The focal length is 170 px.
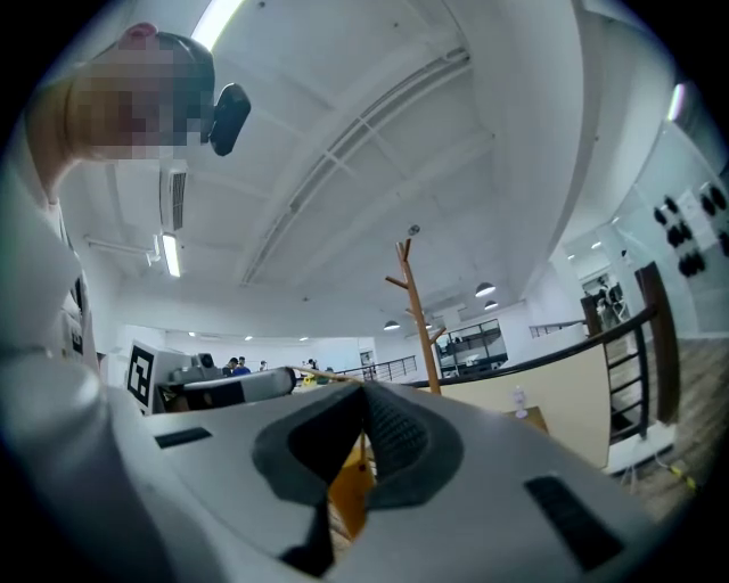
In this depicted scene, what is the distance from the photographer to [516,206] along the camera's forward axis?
2160 mm

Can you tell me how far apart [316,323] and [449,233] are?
421.3cm

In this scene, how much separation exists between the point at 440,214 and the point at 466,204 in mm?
549

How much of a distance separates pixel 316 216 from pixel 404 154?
1.71m

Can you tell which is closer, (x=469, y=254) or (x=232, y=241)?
(x=232, y=241)

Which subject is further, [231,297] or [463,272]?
[463,272]

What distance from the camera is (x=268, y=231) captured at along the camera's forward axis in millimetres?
2480

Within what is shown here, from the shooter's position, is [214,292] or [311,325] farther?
[311,325]

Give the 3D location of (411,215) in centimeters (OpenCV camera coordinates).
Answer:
(86.0, -144.6, 299.5)

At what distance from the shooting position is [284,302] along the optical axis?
4433 millimetres

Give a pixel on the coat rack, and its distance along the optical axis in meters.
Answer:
(416,313), 0.584 meters

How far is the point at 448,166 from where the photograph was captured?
6.837ft

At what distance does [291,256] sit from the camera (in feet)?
11.73

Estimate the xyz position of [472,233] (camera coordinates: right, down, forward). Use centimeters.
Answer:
(247.4, -137.7, 351.5)

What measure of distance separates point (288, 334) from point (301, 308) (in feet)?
2.65

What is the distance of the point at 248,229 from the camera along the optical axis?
248.1 centimetres

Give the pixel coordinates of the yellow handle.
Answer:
(347, 495)

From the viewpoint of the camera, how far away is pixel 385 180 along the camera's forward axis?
2317mm

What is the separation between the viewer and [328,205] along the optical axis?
8.476 feet
